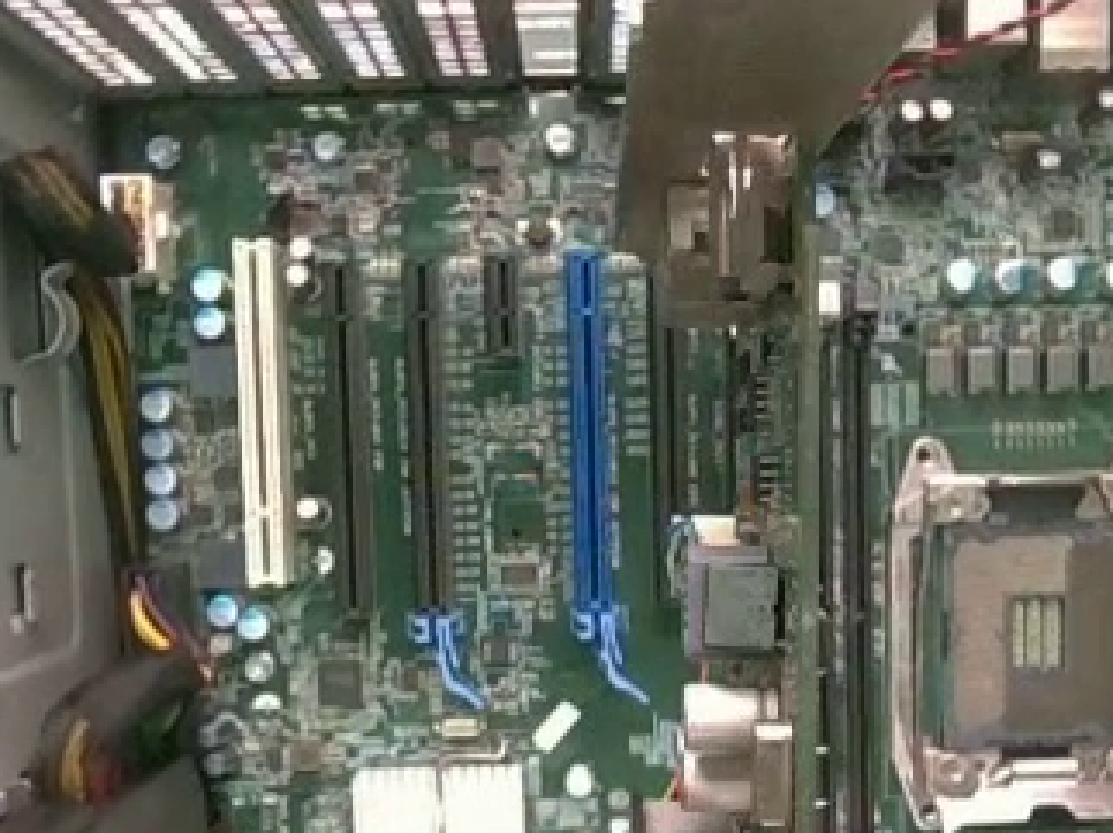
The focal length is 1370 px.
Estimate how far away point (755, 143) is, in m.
0.121
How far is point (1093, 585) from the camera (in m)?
0.356
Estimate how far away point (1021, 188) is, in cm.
35.0
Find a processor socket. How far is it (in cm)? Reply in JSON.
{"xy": [1028, 582], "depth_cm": 35.5}
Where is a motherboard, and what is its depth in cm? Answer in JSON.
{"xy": [468, 506], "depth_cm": 35.2}
